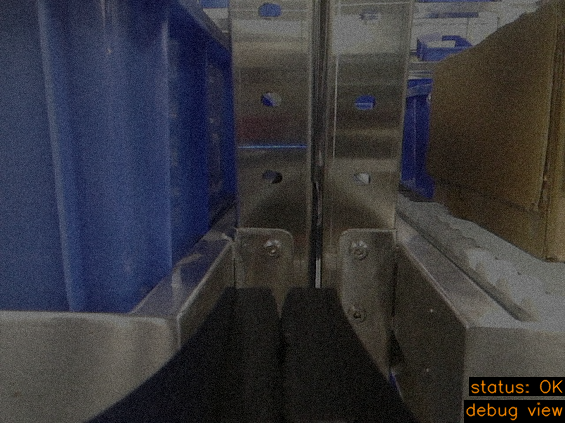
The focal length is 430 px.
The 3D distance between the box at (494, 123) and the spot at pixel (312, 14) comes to 21 cm.
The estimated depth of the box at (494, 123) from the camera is 37 cm.
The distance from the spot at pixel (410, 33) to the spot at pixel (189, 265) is 19 cm.
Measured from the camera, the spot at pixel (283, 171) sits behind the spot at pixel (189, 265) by 4 cm.
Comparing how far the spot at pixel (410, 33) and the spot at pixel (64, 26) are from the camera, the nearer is the spot at pixel (64, 26).
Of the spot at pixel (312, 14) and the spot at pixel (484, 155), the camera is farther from the spot at pixel (484, 155).
